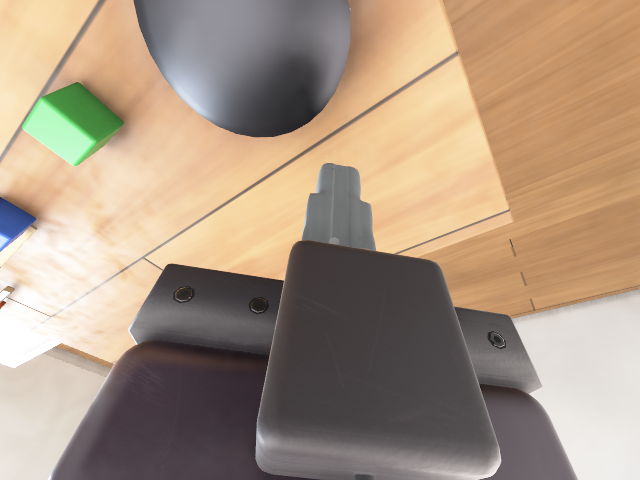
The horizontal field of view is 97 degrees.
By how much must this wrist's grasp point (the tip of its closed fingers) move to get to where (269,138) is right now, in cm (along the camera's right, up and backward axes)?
(-4.1, 3.7, -3.0)

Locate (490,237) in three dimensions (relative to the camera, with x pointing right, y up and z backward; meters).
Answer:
(0.759, 0.011, -1.271)

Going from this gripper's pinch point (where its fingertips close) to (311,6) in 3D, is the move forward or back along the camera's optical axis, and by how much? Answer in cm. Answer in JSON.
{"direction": "back", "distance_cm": 4.6}

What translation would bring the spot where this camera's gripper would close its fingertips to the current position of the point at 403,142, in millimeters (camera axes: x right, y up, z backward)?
(44, 33, -26)

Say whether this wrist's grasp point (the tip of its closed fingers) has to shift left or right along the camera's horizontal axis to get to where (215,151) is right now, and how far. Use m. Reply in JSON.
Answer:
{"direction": "left", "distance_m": 0.080}

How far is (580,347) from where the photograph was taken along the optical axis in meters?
1.426

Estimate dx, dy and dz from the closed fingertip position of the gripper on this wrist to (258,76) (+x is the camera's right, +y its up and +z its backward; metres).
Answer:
(-0.036, 0.045, 0.027)

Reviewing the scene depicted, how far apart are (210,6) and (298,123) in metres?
0.056

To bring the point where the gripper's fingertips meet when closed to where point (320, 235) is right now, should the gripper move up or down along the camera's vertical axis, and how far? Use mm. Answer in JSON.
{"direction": "down", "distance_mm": 27}

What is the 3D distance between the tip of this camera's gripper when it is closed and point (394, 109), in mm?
61

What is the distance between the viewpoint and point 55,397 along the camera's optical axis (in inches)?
91.73

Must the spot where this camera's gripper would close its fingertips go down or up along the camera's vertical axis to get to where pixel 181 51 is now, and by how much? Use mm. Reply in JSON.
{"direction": "up", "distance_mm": 53}

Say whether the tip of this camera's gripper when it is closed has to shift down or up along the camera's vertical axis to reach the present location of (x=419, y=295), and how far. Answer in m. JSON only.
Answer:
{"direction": "down", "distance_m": 0.039}

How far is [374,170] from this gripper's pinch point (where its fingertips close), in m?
0.054

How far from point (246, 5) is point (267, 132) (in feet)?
0.168

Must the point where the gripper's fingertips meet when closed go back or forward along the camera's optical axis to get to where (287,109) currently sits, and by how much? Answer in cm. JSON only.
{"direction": "back", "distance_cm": 1.8}

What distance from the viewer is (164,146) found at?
195 mm

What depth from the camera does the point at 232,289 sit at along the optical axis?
71 mm

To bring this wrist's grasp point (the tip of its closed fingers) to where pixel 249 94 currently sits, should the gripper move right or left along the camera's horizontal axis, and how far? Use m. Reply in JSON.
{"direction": "left", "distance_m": 0.041}

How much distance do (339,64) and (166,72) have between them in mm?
79
